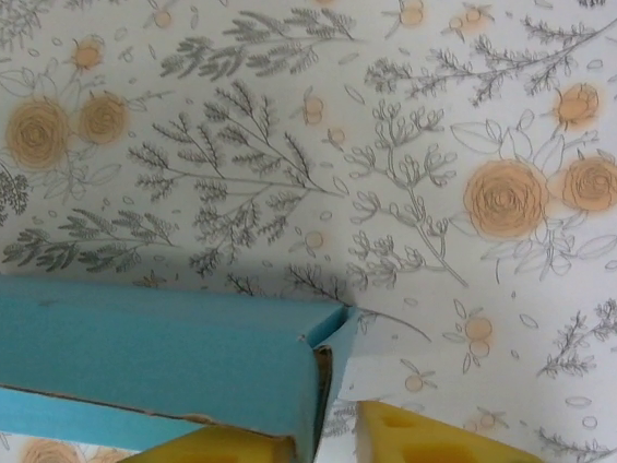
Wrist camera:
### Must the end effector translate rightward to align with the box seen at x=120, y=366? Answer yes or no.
no

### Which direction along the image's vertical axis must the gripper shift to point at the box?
up

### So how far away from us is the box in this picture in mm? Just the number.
89

